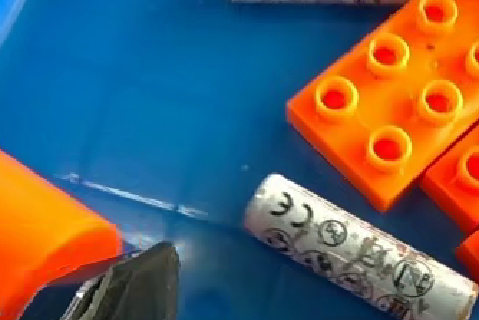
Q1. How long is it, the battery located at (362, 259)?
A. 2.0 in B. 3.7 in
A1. A

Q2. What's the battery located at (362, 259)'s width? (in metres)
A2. 0.015 m

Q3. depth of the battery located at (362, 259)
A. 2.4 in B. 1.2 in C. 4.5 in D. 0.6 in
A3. C

